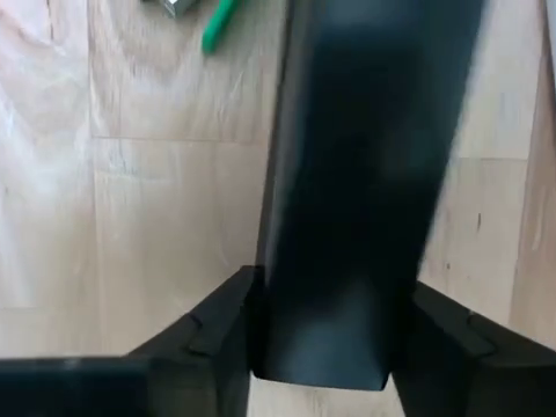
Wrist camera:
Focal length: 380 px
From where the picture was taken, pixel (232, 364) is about 2.7 inches away.
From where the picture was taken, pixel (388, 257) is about 3.0 inches away.
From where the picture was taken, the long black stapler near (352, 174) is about 2.9 inches away.
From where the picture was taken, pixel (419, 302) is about 3.1 inches away.
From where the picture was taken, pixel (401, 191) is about 2.9 inches away.
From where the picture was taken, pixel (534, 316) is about 5.5 inches away.
